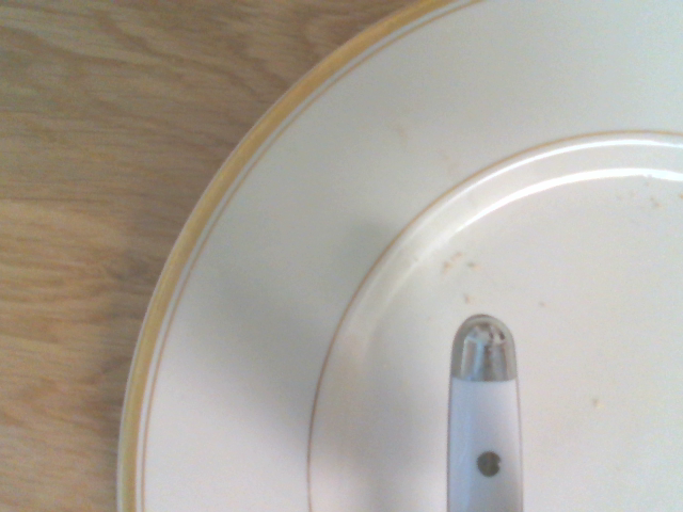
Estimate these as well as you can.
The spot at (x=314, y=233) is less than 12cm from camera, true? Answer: No
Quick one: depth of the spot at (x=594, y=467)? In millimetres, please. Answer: 164mm
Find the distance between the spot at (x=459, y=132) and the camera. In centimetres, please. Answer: 16.4cm
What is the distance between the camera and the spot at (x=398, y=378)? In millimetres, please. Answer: 166mm
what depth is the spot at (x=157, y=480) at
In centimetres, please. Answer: 15.6cm
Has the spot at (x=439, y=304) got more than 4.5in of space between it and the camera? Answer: Yes
